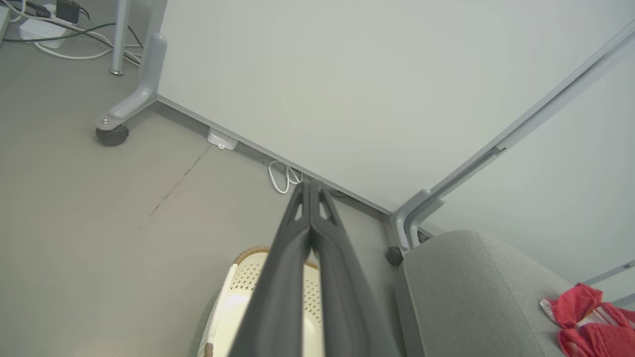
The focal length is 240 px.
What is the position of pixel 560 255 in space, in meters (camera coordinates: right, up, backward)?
(1.151, -0.403, -1.094)

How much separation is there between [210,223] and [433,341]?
58.5cm

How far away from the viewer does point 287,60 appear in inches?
24.90

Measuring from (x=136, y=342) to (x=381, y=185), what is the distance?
76.9cm

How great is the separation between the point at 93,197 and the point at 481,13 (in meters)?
0.961

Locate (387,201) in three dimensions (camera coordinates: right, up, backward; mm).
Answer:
(269, -119, -933)

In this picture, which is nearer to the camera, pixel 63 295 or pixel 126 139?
pixel 63 295

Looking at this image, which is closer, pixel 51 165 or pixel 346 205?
pixel 51 165

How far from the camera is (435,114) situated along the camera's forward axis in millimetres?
712

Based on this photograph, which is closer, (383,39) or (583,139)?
(383,39)

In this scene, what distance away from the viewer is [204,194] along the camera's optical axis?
2.126ft

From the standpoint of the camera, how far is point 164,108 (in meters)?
0.782

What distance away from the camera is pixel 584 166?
792 millimetres

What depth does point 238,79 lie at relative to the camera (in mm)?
666

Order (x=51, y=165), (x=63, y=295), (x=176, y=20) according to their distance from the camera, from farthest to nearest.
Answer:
1. (x=176, y=20)
2. (x=51, y=165)
3. (x=63, y=295)

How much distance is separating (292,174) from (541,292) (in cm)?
74.6

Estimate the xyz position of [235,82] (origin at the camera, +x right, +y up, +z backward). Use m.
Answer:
(-0.227, 0.246, -0.671)

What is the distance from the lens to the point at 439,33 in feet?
1.911

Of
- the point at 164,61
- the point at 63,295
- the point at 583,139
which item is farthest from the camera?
the point at 583,139

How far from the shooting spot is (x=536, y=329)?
0.414 m

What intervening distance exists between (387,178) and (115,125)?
80.4 centimetres

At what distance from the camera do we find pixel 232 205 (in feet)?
2.213

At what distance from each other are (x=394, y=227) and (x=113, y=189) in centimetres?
87.8
